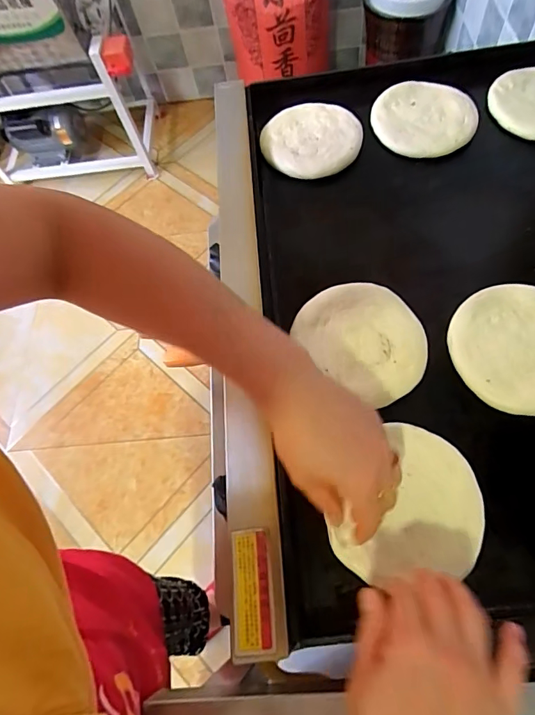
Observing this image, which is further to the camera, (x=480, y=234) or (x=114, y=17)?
(x=114, y=17)

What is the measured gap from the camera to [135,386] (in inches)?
54.79

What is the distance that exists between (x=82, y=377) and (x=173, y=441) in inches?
14.83

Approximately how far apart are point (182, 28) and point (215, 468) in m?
1.851

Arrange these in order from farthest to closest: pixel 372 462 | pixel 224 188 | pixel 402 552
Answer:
pixel 224 188
pixel 402 552
pixel 372 462

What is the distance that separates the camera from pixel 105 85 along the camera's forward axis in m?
1.400

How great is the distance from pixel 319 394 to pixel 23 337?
1411 millimetres

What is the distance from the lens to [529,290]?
1.397 feet

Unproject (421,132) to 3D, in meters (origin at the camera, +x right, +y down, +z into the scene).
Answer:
(0.195, -0.283, 0.534)

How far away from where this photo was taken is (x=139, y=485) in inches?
50.42

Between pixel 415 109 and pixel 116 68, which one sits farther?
pixel 116 68

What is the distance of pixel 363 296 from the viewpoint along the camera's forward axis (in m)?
0.453

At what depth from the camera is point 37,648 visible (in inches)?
9.06

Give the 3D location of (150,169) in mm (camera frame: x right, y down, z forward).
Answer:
(-451, -729, 1698)

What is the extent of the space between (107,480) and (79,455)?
0.121 m

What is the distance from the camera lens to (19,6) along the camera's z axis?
3.734 ft

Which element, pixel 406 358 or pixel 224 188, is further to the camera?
pixel 224 188

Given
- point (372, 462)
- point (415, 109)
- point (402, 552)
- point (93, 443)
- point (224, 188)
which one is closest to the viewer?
point (372, 462)

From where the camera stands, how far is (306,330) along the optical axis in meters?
0.447

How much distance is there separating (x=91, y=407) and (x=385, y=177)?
117.4 centimetres

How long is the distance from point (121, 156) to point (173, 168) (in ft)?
0.649

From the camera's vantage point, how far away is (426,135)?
1.739 ft

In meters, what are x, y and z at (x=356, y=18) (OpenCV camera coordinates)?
(0.361, -1.368, 1.695)
